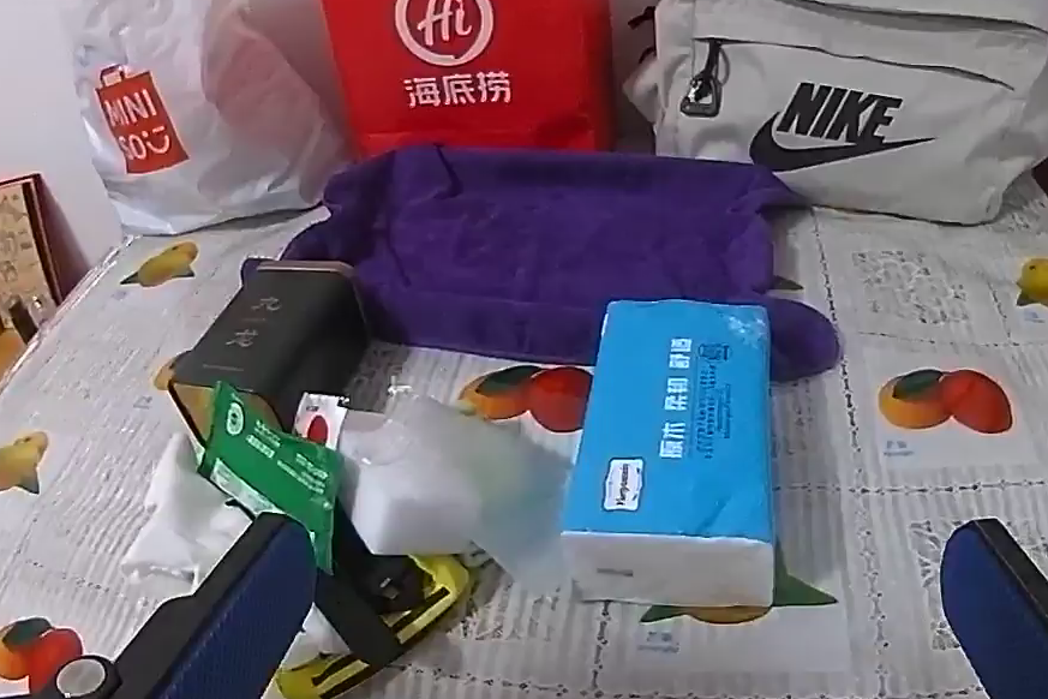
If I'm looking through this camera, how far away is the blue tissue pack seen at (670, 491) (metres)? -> 0.300 m
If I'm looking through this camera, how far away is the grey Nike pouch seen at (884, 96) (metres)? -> 0.531 m
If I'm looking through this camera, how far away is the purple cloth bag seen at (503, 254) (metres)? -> 0.545 m
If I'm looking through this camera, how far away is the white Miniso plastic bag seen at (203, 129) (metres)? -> 0.534 m
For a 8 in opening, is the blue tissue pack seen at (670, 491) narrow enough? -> Yep
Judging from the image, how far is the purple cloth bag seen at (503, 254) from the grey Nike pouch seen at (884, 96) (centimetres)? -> 31.6 cm
